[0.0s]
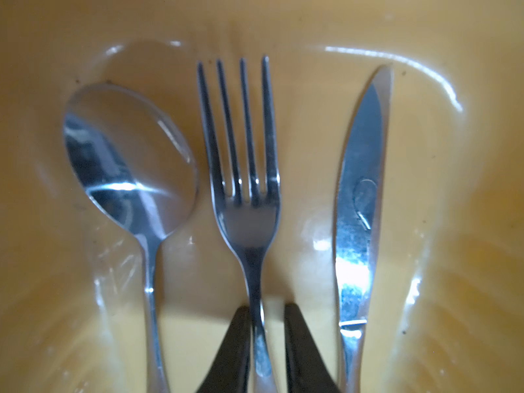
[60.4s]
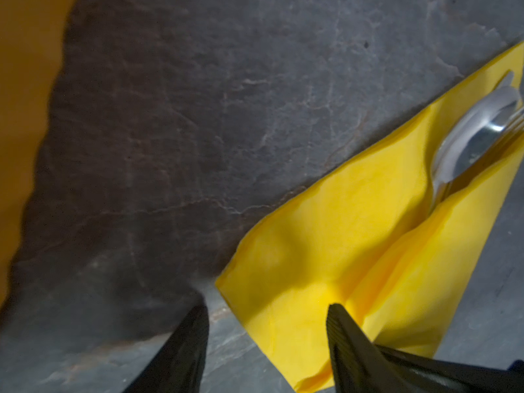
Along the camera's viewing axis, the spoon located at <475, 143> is 10.6 centimetres out.
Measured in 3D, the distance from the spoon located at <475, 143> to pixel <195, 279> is 14.4 centimetres.
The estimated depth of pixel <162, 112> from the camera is 7.1 centimetres.
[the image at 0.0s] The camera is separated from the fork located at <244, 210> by 7.6 centimetres.
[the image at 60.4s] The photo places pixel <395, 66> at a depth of 9.6 centimetres.
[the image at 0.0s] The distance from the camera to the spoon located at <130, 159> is 6.3 centimetres.
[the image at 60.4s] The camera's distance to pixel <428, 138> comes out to 11.0 centimetres.
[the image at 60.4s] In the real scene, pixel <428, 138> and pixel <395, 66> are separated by 3.9 centimetres, point to point.
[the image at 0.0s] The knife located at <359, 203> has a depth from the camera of 7.9 centimetres.
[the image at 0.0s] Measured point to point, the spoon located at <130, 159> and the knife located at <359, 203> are 7.5 centimetres apart.
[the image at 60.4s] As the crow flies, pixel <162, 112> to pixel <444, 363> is 19.2 centimetres.
